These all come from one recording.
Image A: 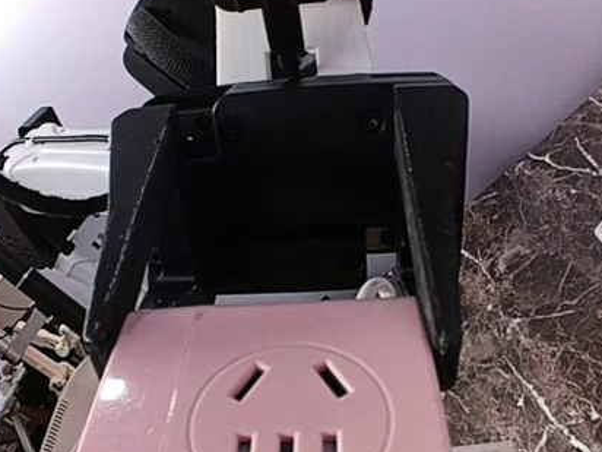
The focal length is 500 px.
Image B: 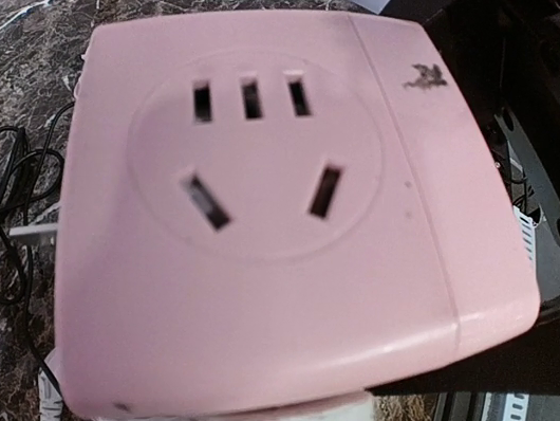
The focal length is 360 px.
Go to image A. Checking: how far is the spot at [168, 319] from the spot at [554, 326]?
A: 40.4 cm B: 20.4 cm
A
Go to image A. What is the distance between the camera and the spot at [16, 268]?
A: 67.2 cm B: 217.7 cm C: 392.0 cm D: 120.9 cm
A
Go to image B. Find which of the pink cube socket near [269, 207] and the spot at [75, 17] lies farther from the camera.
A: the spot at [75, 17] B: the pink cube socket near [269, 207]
A
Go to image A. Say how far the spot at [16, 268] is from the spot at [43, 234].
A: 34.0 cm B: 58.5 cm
A
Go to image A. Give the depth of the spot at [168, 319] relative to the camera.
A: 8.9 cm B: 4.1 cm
A
